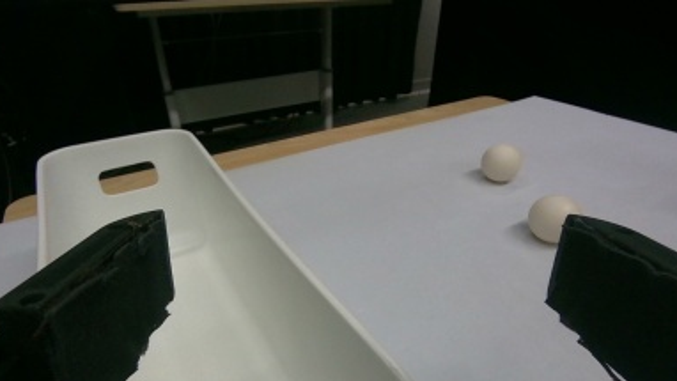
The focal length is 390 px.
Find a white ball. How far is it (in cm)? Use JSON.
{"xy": [552, 208], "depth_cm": 30.9}
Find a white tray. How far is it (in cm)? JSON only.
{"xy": [263, 357], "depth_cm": 22.9}
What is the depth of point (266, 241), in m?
0.18
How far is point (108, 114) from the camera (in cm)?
157.7
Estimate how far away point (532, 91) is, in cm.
116.3
